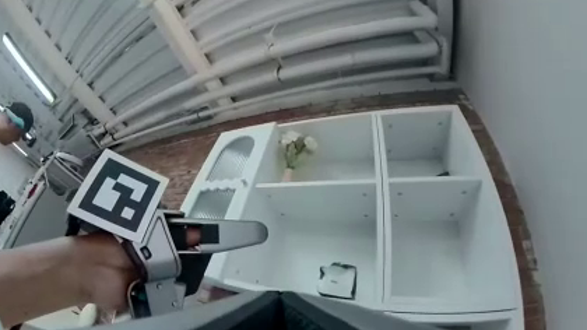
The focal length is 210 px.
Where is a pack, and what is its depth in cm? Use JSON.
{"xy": [337, 280], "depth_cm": 44.3}
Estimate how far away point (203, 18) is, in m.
1.482
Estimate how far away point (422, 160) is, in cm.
83.9
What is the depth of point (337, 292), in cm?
42.7
